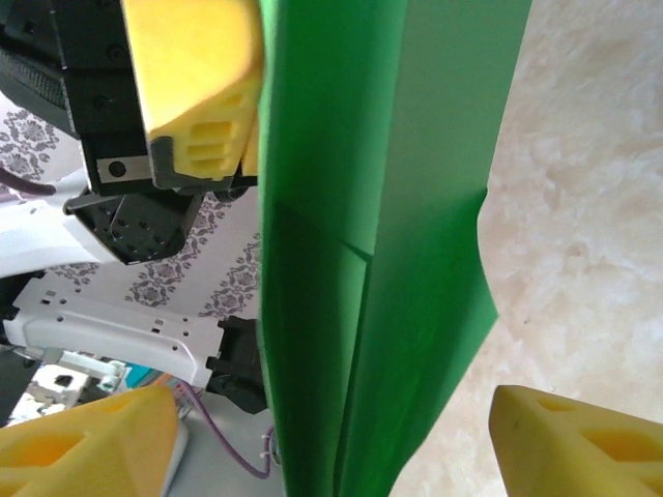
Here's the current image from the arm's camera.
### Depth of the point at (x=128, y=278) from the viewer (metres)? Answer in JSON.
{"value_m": 0.716}

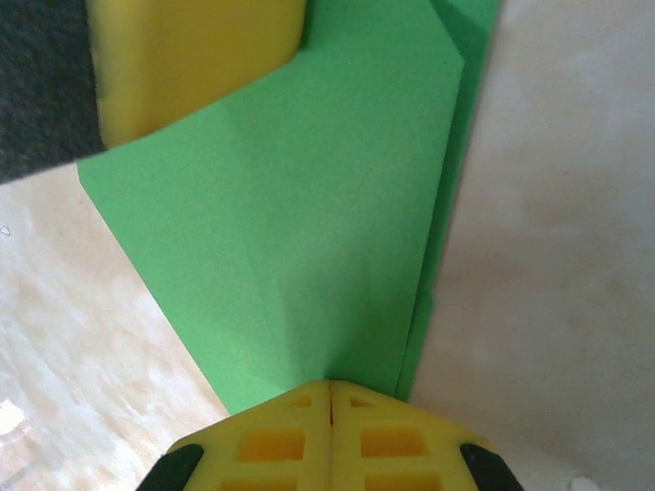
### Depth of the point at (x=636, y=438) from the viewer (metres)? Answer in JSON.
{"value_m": 0.066}

